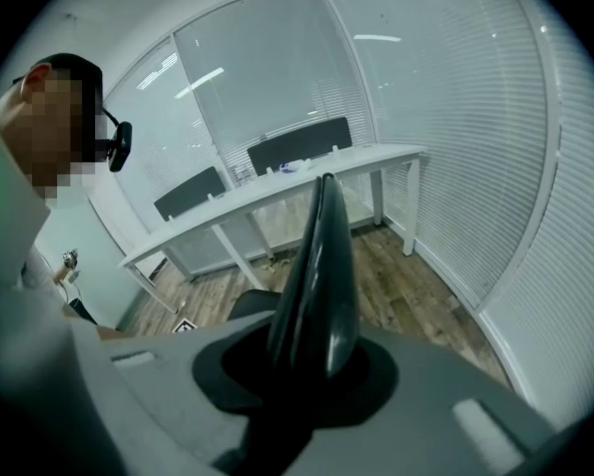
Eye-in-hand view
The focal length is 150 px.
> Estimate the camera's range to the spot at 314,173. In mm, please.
659
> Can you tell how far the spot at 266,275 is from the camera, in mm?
1343
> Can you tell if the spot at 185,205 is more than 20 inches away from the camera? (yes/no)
Yes.
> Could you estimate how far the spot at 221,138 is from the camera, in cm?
98.4
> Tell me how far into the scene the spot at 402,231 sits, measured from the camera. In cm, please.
112.5
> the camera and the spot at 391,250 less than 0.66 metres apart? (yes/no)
No.
